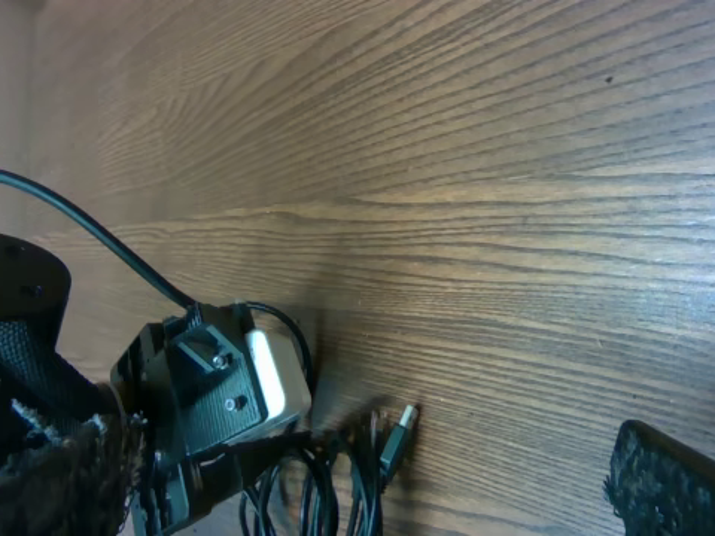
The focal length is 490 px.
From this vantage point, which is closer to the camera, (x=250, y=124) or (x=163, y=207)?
(x=250, y=124)

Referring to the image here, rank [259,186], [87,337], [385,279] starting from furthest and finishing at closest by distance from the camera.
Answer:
[87,337] > [259,186] > [385,279]

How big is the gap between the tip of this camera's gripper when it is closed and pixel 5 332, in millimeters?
139

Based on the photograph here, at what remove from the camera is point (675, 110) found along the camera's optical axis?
191 mm

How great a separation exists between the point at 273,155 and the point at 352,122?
83mm

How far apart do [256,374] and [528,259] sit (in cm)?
13.9

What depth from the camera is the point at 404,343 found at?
282 mm

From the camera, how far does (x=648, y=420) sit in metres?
0.194

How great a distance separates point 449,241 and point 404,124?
0.079m

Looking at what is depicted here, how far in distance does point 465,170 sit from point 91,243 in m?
0.548

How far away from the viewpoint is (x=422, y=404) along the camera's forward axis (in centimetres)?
27.3

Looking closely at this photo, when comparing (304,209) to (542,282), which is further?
(304,209)

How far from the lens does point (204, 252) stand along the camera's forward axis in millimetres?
439

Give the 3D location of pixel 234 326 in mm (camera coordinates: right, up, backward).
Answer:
(-56, -27, -225)

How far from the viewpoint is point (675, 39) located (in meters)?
0.192

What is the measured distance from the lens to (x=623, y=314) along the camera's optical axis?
0.203 meters

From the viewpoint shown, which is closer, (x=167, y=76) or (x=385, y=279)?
(x=385, y=279)

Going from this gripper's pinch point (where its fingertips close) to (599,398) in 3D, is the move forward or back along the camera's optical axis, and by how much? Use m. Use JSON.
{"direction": "forward", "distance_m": 0.113}

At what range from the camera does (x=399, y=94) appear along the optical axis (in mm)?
291

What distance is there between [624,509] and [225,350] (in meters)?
0.172

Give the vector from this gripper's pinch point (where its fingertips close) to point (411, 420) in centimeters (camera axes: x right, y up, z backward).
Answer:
(2.7, -5.2, -17.8)

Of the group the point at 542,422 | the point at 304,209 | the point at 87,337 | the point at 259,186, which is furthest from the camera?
the point at 87,337

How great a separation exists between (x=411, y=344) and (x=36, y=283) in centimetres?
18.2

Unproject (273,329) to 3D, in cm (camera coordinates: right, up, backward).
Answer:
(-6.3, -4.6, -36.7)

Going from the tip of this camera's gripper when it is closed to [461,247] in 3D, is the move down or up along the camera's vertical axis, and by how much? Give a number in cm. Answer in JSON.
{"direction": "up", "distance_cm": 4.5}

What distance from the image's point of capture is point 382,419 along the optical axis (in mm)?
292

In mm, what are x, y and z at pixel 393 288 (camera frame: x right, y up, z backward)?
(22, -12, -290)
